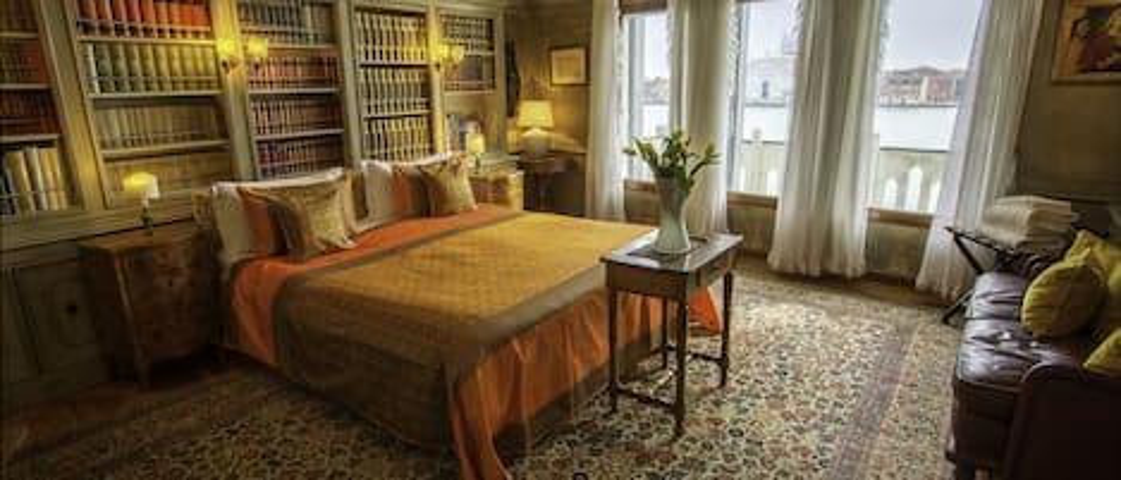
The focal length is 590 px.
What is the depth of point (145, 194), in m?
2.987
